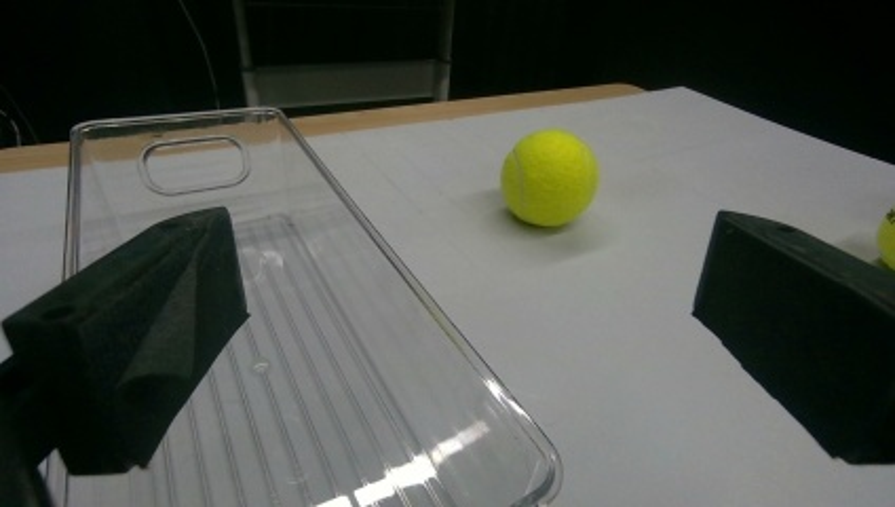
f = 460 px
Input: Look at the tennis ball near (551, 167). Is the tray near (349, 410) closer to the camera than that, or farther? Return JSON.
Output: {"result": "closer"}
Input: Direction check: does moving the tray near (349, 410) to the tennis ball mean going left or right in the image? Return JSON.
Output: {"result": "right"}
Input: Is a gripper opening of 10 centimeters too small to fit around the tennis ball? Return JSON.
Output: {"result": false}
Input: From what you can see on screen, is the tray near (349, 410) up or down from the tennis ball? Return JSON.
Output: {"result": "down"}
